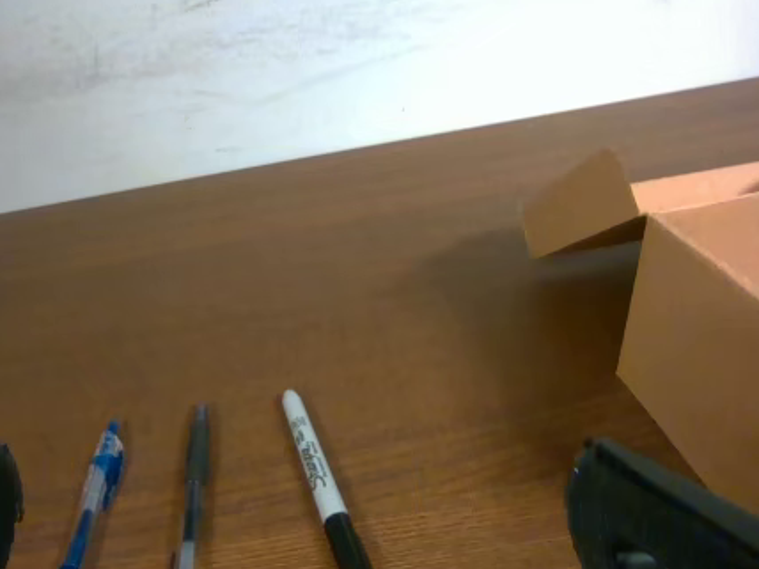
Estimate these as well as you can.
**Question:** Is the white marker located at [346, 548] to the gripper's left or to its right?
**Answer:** I'd say right.

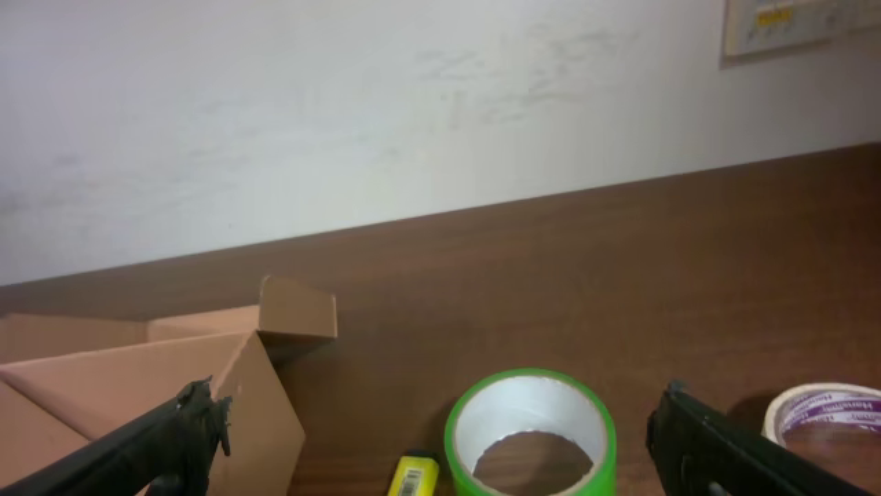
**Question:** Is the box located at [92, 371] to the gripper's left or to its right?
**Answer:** I'd say left.

